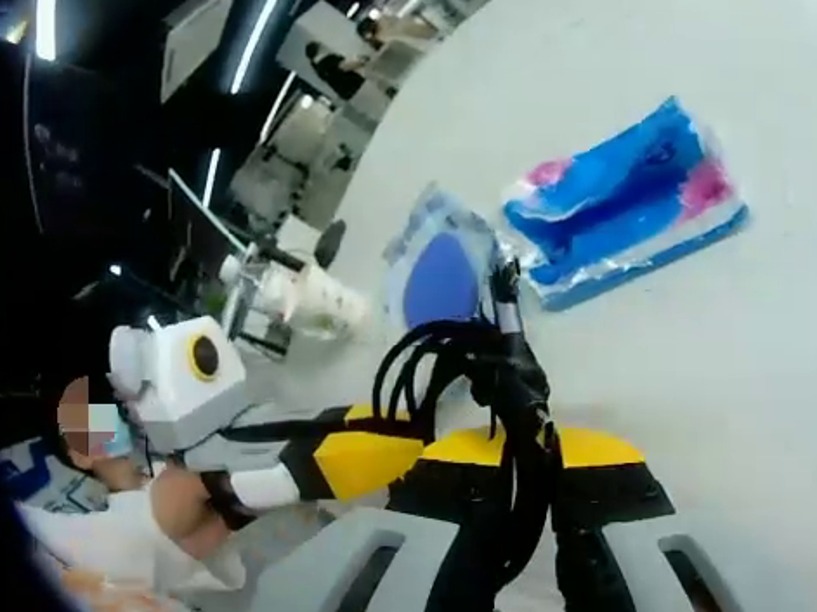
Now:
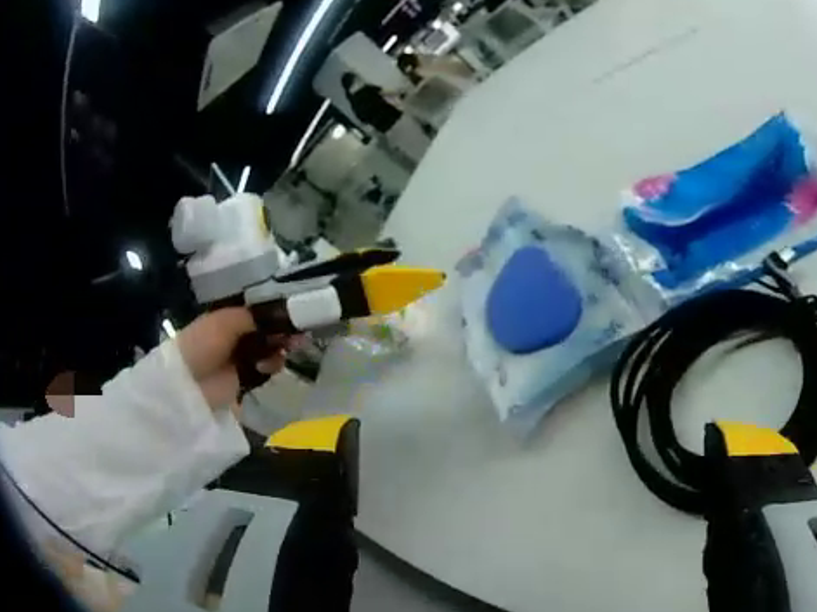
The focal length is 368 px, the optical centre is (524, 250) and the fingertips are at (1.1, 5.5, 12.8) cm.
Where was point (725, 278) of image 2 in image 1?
[599, 276]
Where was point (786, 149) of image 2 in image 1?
[676, 137]
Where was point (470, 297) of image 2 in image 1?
[393, 284]
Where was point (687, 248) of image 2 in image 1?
[570, 243]
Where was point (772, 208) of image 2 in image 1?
[664, 200]
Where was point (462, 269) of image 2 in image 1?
[388, 256]
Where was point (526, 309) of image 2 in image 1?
[435, 299]
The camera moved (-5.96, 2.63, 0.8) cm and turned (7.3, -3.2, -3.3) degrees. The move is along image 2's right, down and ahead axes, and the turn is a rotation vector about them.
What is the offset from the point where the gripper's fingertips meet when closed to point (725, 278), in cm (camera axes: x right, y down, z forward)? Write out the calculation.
Match in image 1: (599, 276)
Lens distortion: too large to triangulate
Estimated depth ≈ 17.9 cm
Right of the camera ≈ 11.0 cm
Down from the camera ≈ 1.5 cm
From the fingertips = (right, down, depth) - fingertips = (11.0, 1.5, 17.9) - (1.1, 5.5, 12.8) = (9.9, -4.0, 5.1) cm
Between the fingers? no
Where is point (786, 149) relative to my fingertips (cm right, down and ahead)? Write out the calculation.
Match in image 1: (676, 137)
Lens distortion: too large to triangulate
Estimated depth ≈ 16.3 cm
Right of the camera ≈ 14.8 cm
Down from the camera ≈ -5.7 cm
From the fingertips = (right, down, depth) - fingertips = (14.8, -5.7, 16.3) - (1.1, 5.5, 12.8) = (13.7, -11.2, 3.5) cm
Between the fingers? no
